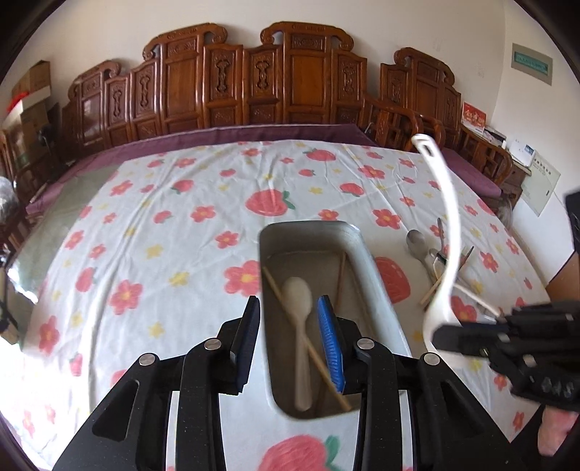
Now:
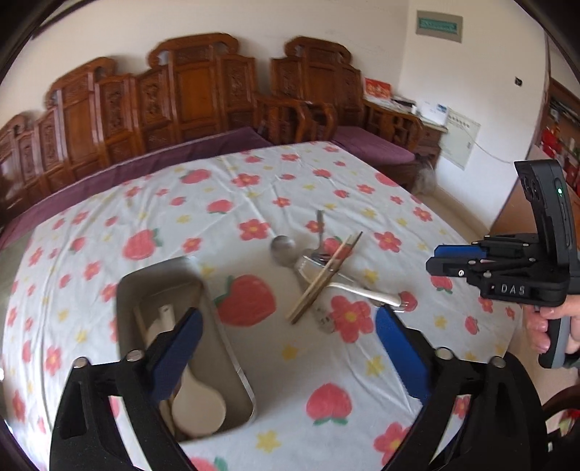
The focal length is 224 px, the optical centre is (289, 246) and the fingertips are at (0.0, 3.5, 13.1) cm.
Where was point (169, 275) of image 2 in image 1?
[318, 237]
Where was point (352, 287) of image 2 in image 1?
[468, 291]
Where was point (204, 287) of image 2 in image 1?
[355, 257]
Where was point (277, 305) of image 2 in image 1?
[411, 290]
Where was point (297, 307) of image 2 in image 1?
[429, 296]
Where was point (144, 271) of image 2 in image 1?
[292, 225]
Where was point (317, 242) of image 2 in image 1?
[439, 245]
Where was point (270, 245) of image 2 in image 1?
[407, 236]
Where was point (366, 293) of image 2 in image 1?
[478, 299]
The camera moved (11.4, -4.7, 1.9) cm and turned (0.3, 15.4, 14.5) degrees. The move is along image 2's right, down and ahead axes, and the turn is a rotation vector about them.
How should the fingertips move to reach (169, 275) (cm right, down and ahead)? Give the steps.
Match in image 1: (318, 237)
Lens distortion: too large to triangulate
Depth: about 26.3 cm
Right of the camera: about -15.8 cm
Down from the camera: about 3.9 cm
Offset = (right, down, depth) - fingertips = (-15.8, 3.9, 26.3) - (0.0, 3.5, 13.1) = (-15.8, 0.4, 13.2) cm
Is that point where the fingertips would close? no
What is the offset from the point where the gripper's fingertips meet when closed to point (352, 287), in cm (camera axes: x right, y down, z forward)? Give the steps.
Match in image 1: (468, 291)
Lens distortion: too large to triangulate
Depth: about 29.5 cm
Right of the camera: about 8.6 cm
Down from the camera: about 5.6 cm
Offset = (right, down, depth) - fingertips = (8.6, 5.6, 29.5) - (0.0, 3.5, 13.1) = (8.6, 2.1, 16.4) cm
Is that point where the fingertips would close? no
